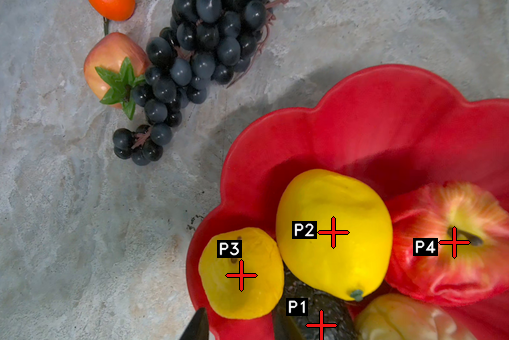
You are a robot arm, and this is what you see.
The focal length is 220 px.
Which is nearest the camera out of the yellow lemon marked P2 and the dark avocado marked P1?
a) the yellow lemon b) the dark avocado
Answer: a) the yellow lemon
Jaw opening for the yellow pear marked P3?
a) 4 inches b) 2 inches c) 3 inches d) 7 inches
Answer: b) 2 inches
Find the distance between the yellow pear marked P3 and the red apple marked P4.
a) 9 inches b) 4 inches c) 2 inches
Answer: b) 4 inches
